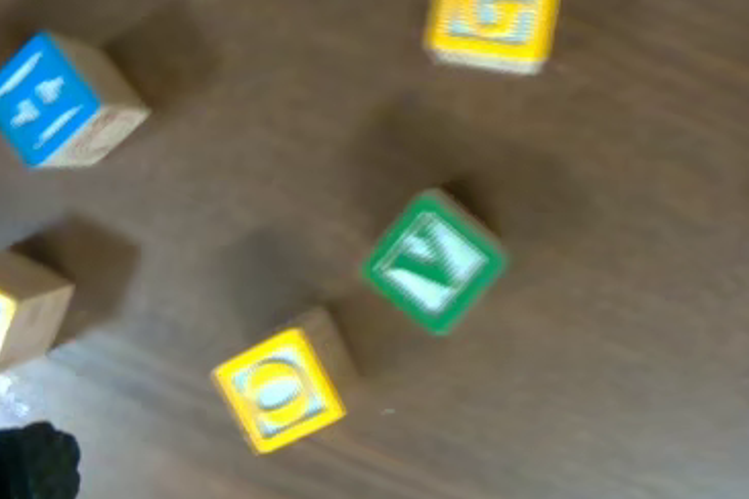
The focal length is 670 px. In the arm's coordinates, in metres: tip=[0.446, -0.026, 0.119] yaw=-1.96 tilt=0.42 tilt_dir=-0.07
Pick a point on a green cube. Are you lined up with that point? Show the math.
Green cube: at (436, 262)
Where the gripper would land: (446, 321)
Error right in the image ≈ -0.004 m
Error up in the image ≈ 0.017 m
Image right, in the arm's axes = (cos(yaw), sin(yaw)) = (cos(-1.96), sin(-1.96)) = (-0.379, -0.925)
Image up, in the arm's axes = (-sin(yaw), cos(yaw)) = (0.925, -0.379)
Move = error right * image right + error up * image up = -0.004 * (-0.379, -0.925) + 0.017 * (0.925, -0.379) = (0.017, -0.003) m
Target = tip + move = (0.446, -0.026) + (0.017, -0.003) = (0.463, -0.029) m
Distance to move = sqrt(0.017^2 + (-0.003)^2) = 0.017 m
Lined up (within 0.02 m)? 0.017 < 0.02, so yes
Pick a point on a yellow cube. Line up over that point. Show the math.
Yellow cube: at (273, 383)
Where the gripper would land: (446, 321)
Error right in the image ≈ -0.052 m
Error up in the image ≈ -0.021 m
Image right, in the arm's axes = (cos(yaw), sin(yaw)) = (cos(-1.96), sin(-1.96)) = (-0.379, -0.925)
Image up, in the arm's axes = (-sin(yaw), cos(yaw)) = (0.925, -0.379)
Move = error right * image right + error up * image up = -0.052 * (-0.379, -0.925) + (-0.021) * (0.925, -0.379) = (0.000, 0.056) m
Target = tip + move = (0.446, -0.026) + (0.000, 0.056) = (0.446, 0.030) m
Distance to move = sqrt(0.000^2 + 0.056^2) = 0.056 m
Lined up before the move (within 0.02 m)? 0.056 >= 0.02, so no
